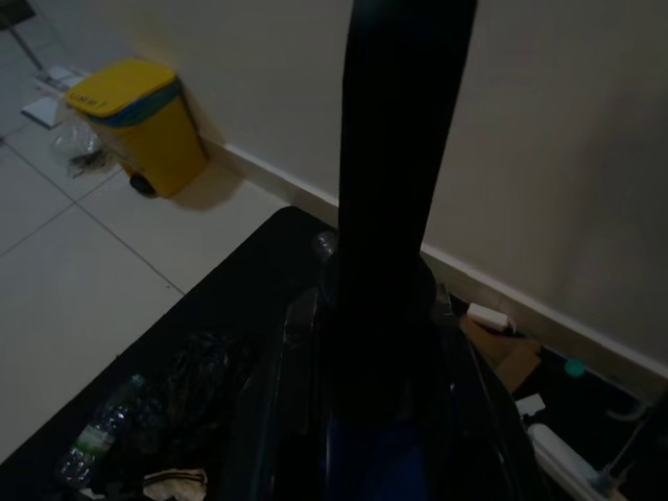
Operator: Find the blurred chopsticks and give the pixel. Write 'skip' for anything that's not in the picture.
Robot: skip
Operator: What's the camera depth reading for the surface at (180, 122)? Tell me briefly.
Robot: 929 millimeters or so.
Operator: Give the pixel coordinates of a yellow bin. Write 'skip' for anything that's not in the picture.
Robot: (141, 124)
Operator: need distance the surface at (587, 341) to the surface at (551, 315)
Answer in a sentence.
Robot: It's about 59 millimeters.
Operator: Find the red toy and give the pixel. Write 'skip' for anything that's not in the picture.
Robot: skip
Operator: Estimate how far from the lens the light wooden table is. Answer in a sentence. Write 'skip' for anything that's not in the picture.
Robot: skip
